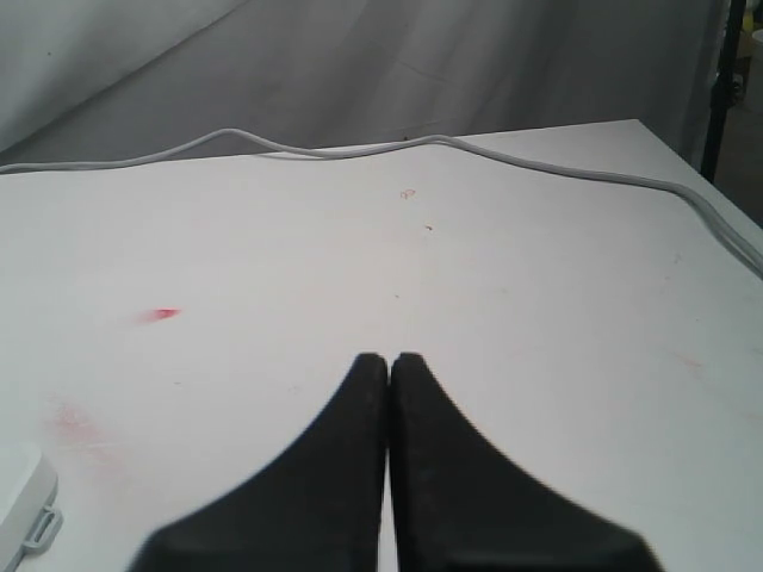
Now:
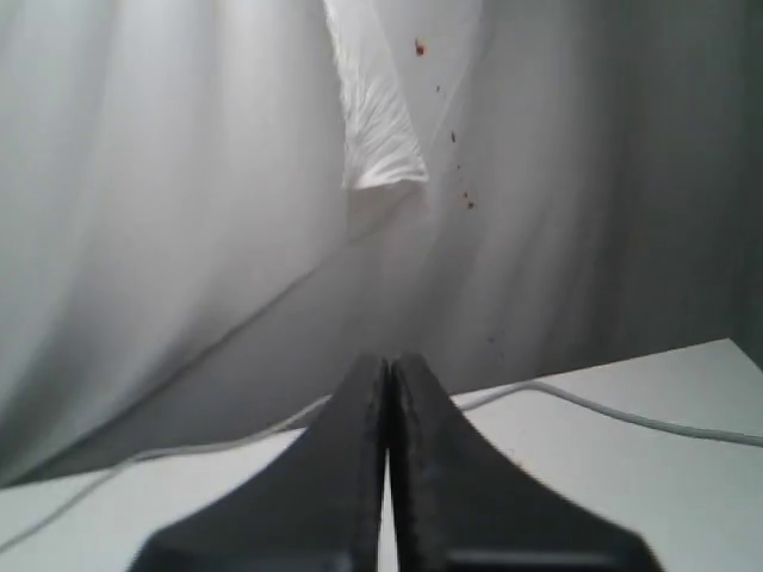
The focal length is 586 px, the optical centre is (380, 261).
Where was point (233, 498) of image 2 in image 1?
on the gripper
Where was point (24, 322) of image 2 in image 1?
out of view
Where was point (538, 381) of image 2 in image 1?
[447, 137]
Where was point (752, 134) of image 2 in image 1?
out of view
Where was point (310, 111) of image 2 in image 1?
out of view
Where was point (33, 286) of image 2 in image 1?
out of view
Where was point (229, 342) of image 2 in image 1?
[123, 89]
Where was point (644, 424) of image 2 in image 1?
[543, 170]
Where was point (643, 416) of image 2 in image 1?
[543, 164]
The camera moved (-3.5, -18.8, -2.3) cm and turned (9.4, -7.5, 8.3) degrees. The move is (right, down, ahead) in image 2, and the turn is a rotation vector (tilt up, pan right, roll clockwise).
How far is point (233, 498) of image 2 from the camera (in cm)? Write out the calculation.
Same point in image 1: it moves with the camera, so can't triangulate
Depth by eye: about 6.7 cm
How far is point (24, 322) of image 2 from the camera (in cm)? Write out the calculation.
Same point in image 1: out of view, so can't triangulate
Depth by eye: about 87.9 cm
